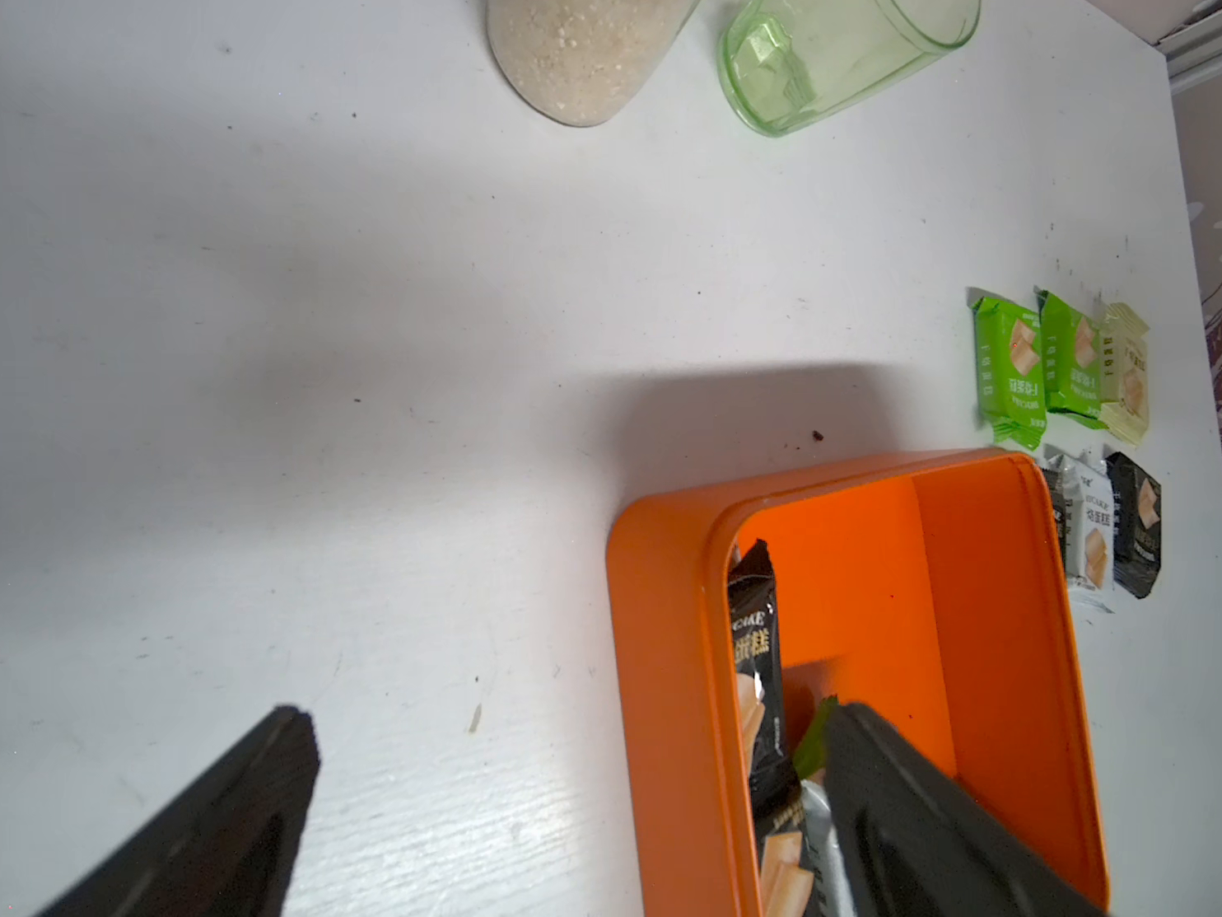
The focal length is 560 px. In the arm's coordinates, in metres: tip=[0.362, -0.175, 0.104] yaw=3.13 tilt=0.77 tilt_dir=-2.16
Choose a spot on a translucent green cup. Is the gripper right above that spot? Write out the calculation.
Translucent green cup: pixel (865, 2)
Going straight down, the gripper lands at: (439, 625)
Error right in the picture ≈ 0.121 m
Error up in the picture ≈ 0.195 m
Picture right, in the arm's axes = (cos(yaw), sin(yaw)) = (cos(3.13), sin(3.13)) = (-1.000, 0.012)
Picture up, in the arm's axes = (-sin(yaw), cos(yaw)) = (-0.012, -1.000)
Move = error right × picture right + error up × picture up = 0.121 × (-1.000, 0.012) + 0.195 × (-0.012, -1.000) = (-0.123, -0.194) m
Target = tip + move = (0.362, -0.175) + (-0.123, -0.194) = (0.239, -0.369) m
Length of the move = √((-0.123)² + (-0.194)²) = 0.230 m
Lined up (within 0.02 m)? 0.230 ≥ 0.02, so no
